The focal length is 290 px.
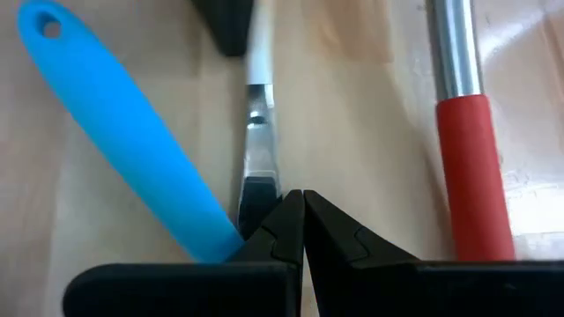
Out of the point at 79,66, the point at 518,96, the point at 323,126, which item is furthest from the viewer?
the point at 518,96

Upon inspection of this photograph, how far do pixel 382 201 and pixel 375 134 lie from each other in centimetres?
2.6

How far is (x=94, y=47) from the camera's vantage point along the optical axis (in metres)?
0.090

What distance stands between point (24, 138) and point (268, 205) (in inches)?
3.23

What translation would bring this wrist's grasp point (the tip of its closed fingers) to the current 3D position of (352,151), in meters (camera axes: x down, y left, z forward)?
(-0.021, -0.017, 0.001)

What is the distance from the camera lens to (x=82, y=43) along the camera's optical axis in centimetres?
8.9

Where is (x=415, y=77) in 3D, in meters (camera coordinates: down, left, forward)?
(-0.033, -0.058, 0.122)

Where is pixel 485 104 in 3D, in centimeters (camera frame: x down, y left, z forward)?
(-1.8, -7.1, 10.0)

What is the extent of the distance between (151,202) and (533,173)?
0.502 ft

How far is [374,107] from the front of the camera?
116 millimetres

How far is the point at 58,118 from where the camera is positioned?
0.096 metres

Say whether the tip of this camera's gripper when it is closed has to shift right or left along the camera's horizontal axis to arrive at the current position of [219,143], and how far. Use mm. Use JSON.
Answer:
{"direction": "left", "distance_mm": 32}

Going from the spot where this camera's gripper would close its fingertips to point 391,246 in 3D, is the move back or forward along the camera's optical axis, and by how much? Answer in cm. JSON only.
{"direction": "back", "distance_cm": 4.5}

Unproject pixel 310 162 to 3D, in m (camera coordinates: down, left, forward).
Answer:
(0.002, -0.011, 0.107)

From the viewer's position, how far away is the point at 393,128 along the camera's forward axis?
11.5 centimetres

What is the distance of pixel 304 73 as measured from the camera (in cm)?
11.3

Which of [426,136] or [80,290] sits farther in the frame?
[426,136]

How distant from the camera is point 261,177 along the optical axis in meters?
0.101

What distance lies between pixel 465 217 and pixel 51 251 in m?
0.135

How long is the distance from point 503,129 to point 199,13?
0.137 metres

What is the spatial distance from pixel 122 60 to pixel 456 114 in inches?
4.77

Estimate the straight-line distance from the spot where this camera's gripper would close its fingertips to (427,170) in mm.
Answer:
50

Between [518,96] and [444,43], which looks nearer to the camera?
[444,43]

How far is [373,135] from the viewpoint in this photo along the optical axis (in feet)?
0.371

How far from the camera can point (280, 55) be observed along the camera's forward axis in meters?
0.112

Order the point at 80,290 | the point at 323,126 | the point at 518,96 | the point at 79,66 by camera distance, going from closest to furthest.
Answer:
the point at 80,290 < the point at 79,66 < the point at 323,126 < the point at 518,96
